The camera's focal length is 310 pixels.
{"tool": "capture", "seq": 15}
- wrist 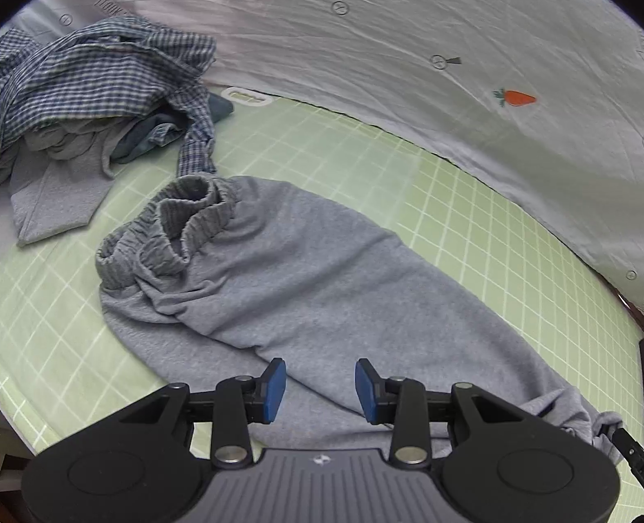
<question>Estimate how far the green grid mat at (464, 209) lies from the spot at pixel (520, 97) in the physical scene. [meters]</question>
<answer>About 0.233 m</answer>
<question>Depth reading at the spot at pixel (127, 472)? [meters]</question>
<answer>About 0.042 m</answer>
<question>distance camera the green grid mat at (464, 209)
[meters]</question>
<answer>About 0.430 m</answer>
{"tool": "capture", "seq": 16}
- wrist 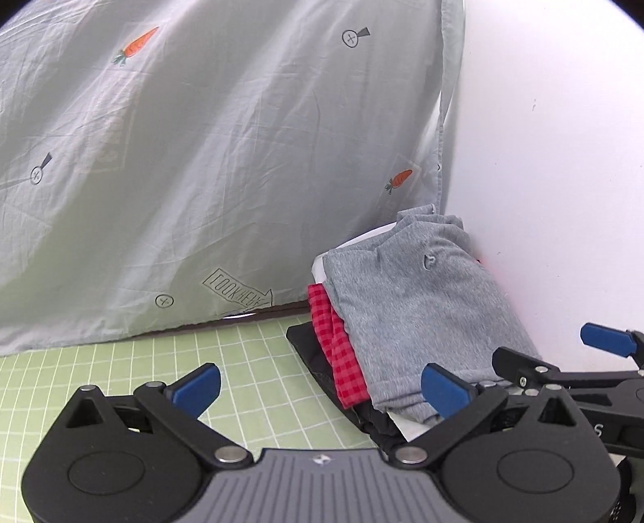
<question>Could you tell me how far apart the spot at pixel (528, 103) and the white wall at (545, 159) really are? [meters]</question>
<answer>About 0.083 m</answer>
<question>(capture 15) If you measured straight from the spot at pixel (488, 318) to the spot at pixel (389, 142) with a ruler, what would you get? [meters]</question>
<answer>About 0.327 m</answer>
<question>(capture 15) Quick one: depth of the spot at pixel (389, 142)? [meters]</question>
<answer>About 0.481 m</answer>
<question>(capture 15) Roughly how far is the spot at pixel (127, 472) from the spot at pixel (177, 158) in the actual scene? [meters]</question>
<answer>About 0.393 m</answer>
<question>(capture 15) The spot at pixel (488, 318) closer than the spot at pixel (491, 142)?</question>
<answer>Yes</answer>
